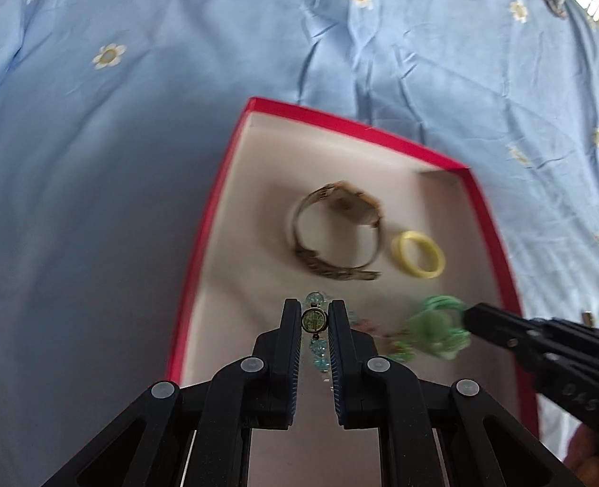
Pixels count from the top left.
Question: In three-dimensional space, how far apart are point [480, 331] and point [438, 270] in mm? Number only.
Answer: 57

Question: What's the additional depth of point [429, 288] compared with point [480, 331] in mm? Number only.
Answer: 38

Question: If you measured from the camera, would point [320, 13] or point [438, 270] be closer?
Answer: point [438, 270]

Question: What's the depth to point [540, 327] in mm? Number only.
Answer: 121

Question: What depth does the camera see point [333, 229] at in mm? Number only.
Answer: 186

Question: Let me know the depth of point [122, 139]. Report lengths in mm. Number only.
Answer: 203

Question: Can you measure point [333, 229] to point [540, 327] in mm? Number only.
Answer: 146

